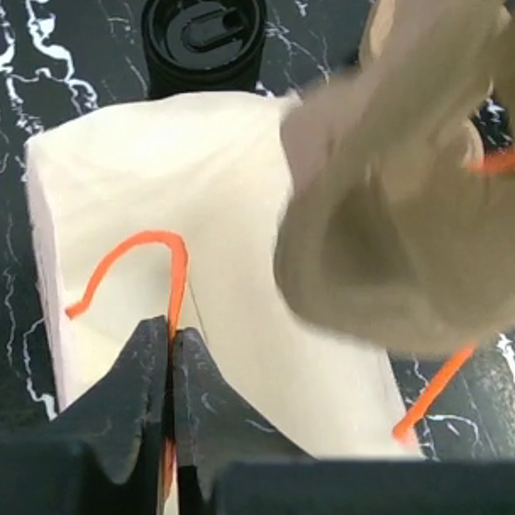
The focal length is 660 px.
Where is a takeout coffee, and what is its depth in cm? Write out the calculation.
Location: (205, 22)
Edges: (142, 34), (265, 24)
Span in the image = sqrt((265 - 142)^2 + (34 - 24)^2) = 123 px
Actual span ≈ 8.7 cm
Distance from the camera = focal length * actual span / span in the image = 660 * 8.7 / 123 = 46.7 cm
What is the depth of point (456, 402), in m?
0.499
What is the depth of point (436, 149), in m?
0.180
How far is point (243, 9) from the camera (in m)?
0.475
